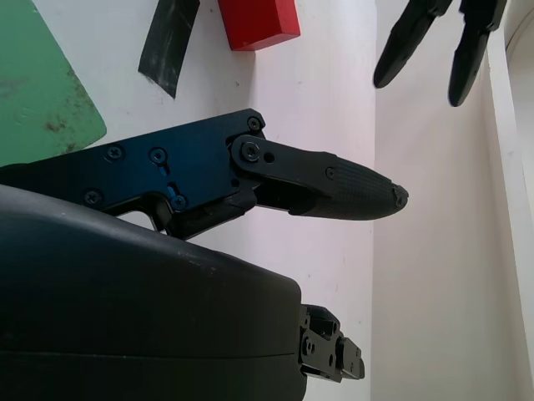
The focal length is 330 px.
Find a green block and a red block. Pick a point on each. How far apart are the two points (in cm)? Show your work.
Green block: at (42, 83), depth ≈ 9.5 cm
Red block: at (256, 21), depth ≈ 23.9 cm
Offset across the image ≈ 11.2 cm
Depth offset = 23.9 - 9.5 = 14.4 cm
Straight-line distance = √(offset across the image² + depth offset²) = √(11.2² + 14.4²) = 18.2 cm
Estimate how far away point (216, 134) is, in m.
0.090
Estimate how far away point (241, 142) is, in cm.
9.1
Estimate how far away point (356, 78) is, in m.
0.604
